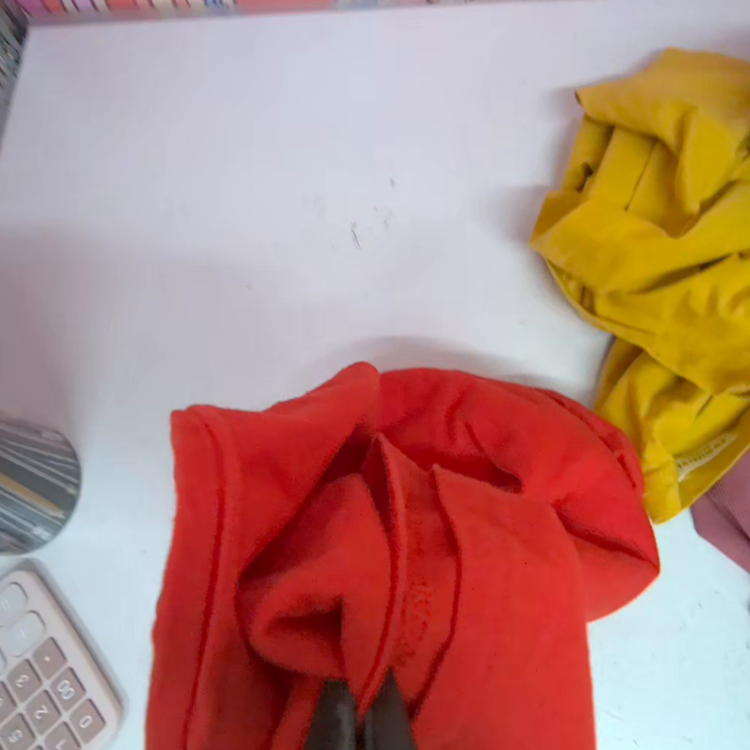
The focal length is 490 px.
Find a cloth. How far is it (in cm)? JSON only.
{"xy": [660, 237], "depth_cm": 26.5}
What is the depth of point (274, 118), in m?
0.405
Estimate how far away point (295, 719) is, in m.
0.087
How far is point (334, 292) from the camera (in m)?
0.362
